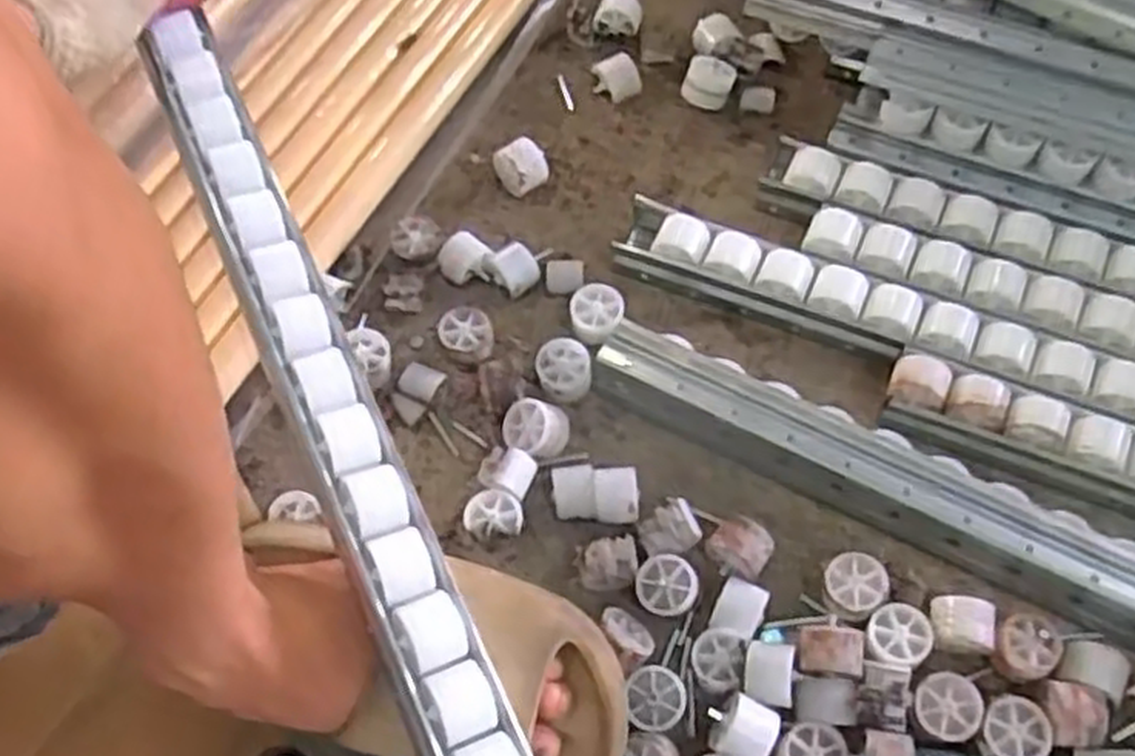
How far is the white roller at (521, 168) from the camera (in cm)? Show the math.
Opposite edges: (506, 144), (535, 192)
Actual span ~ 4.0 cm
Span in the image = sqrt((535 - 506)**2 + (192 - 144)**2) = 56 px
Focal length ~ 990 px
Distance = focal length * actual span / span in the image = 990 * 4.0 / 56 = 70.7 cm
